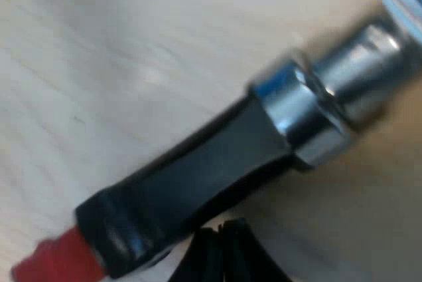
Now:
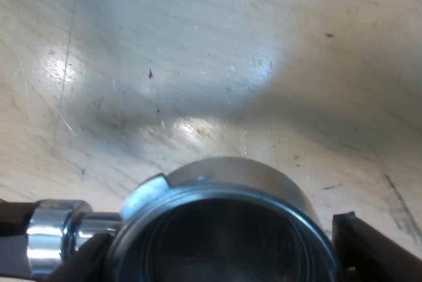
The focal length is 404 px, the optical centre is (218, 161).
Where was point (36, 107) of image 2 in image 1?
[38, 186]
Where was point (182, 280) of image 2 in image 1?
out of view
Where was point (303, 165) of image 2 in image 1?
out of view
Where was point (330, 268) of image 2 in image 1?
on the gripper
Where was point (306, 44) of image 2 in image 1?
out of view
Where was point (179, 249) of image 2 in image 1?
out of view
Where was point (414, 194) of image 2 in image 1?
out of view
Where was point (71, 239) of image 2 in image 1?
moved
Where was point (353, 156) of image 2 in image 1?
out of view
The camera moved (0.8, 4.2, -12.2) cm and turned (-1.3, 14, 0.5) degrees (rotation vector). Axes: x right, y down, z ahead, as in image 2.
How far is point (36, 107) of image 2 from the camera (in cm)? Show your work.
Match in image 1: (38, 186)
Lens distortion: small
Without the rotation = (38, 186) rotated by (1.3, -14, -0.5) degrees = (-97, 182)
Shift in x = -97 − 36 = -133 px
Pixels from centre = -97 − 218 = -315 px
Depth = (focal length × move right − pixels from centre × move ahead) ÷ shift = (404 × 0.8 − (-315) × (-12.2)) ÷ (-133) = (323.2 − 3843) ÷ (-133) = -3519.8 ÷ (-133) = 26.5 cm
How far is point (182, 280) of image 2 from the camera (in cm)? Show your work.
Match in image 1: out of view, so can't triangulate
Estimated depth ≈ 12.6 cm
